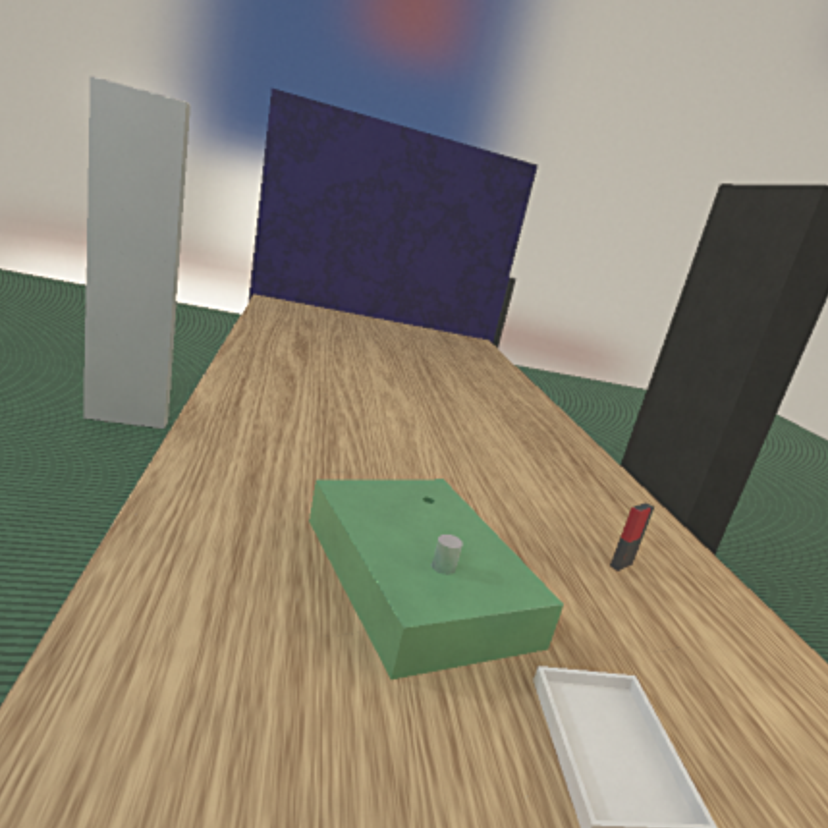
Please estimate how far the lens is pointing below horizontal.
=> About 18 degrees.
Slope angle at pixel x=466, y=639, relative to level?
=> About 90 degrees.
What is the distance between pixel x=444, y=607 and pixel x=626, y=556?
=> About 25.6 cm.
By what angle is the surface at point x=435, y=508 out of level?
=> About 3 degrees.
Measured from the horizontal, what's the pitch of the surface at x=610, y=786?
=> About 0 degrees.
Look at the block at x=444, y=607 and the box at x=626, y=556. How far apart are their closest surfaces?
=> About 14.3 cm.
